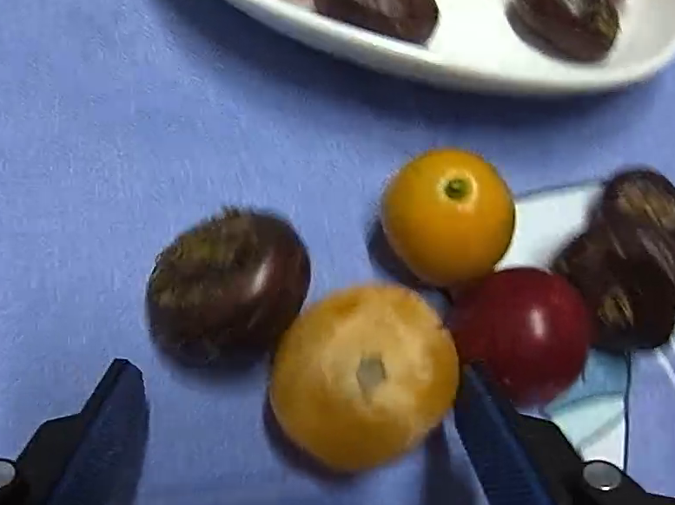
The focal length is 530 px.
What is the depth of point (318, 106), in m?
0.170
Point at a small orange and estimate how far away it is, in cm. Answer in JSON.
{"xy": [445, 209], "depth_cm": 12.2}
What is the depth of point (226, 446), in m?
0.125
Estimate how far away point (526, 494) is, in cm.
7.4
